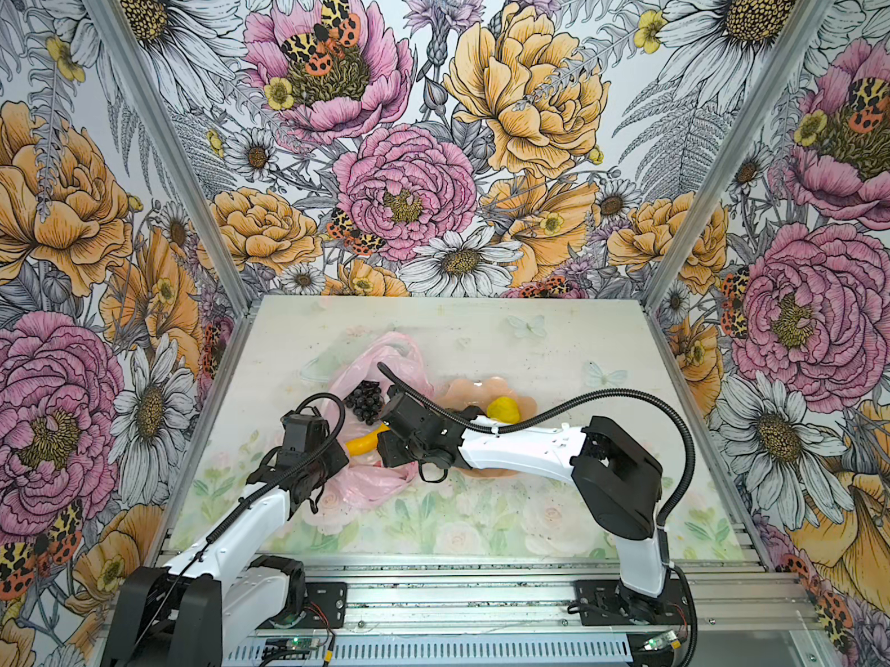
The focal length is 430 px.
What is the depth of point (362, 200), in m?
1.033
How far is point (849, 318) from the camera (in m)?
0.691
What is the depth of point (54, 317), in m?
0.645
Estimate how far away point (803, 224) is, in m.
0.773
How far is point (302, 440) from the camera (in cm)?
68.4
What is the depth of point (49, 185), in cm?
63.5
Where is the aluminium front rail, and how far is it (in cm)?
(468, 594), 78.3 cm
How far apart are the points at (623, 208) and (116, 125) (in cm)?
108.3
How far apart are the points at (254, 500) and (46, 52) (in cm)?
72.3
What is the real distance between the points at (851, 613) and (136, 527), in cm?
125.0
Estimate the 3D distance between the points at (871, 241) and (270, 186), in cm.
112.4
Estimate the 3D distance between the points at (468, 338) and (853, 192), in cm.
77.8
